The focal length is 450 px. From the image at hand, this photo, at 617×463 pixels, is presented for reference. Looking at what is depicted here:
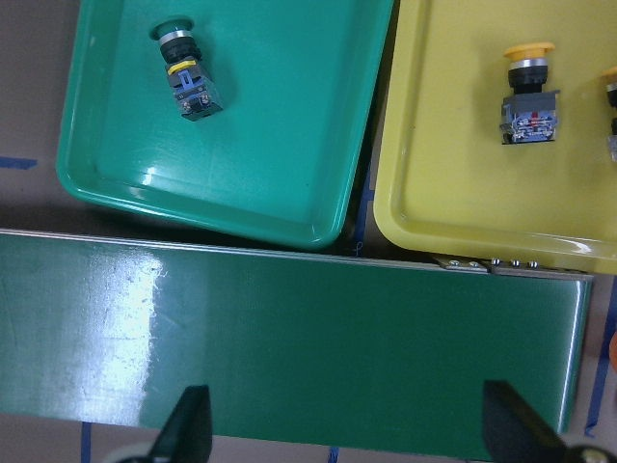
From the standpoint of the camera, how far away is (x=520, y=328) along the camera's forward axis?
0.34 meters

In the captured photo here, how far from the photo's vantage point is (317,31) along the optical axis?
15.19 inches

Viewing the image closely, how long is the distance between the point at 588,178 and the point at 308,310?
0.886ft

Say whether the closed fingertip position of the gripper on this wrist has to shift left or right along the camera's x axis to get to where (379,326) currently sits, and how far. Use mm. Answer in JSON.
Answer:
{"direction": "right", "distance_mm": 41}

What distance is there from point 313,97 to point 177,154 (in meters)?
0.13

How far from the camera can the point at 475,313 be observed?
338 millimetres

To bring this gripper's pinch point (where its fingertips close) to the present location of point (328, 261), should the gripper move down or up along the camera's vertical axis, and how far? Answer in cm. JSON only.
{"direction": "up", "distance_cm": 3.5}

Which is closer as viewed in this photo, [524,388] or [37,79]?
[524,388]

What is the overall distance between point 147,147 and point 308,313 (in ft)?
0.69

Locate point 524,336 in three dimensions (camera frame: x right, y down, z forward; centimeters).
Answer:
(16.2, 7.9, 33.8)

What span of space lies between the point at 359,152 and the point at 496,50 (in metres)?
0.15

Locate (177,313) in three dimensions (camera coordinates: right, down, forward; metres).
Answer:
(-0.103, 0.063, 0.348)

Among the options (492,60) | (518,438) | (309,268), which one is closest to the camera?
(518,438)

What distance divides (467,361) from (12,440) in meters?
0.44

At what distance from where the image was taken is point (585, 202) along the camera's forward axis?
392mm

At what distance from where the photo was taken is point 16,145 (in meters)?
0.41

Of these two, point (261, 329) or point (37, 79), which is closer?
point (261, 329)

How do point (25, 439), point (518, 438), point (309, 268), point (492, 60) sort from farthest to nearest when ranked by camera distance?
point (25, 439) > point (492, 60) > point (309, 268) > point (518, 438)

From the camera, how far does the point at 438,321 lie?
34.0cm

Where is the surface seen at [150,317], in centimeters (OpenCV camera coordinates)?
(-12.4, 6.7, 35.0)

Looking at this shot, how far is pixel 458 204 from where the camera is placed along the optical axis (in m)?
0.40

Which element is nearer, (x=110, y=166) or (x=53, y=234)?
(x=53, y=234)

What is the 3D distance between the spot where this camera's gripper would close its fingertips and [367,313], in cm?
18.4

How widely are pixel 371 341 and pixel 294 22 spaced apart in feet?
0.90

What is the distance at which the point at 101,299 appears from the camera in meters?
0.35

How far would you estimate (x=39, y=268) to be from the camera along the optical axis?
349 millimetres

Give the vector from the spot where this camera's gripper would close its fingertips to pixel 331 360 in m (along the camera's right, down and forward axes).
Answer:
(0.004, 0.042, 0.186)
